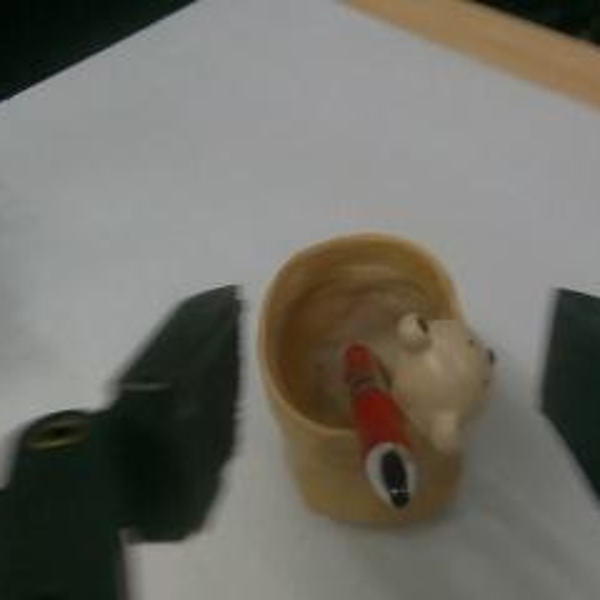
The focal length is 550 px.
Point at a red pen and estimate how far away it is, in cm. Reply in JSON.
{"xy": [386, 446], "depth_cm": 12.1}
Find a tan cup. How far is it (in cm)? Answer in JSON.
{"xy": [356, 281], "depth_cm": 20.8}
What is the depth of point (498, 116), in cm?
35.2
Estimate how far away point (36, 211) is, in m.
0.337
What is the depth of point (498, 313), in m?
0.265
